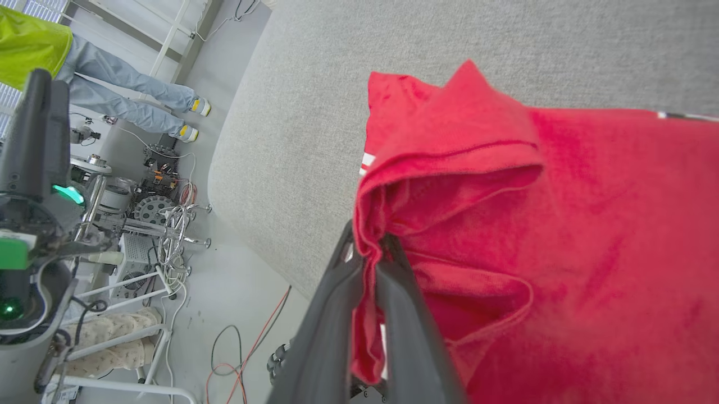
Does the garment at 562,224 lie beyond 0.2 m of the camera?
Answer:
no
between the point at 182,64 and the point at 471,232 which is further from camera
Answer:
the point at 182,64
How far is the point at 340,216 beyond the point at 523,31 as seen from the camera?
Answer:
0.072 m
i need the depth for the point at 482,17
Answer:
0.171 m
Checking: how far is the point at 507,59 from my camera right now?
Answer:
0.154 m
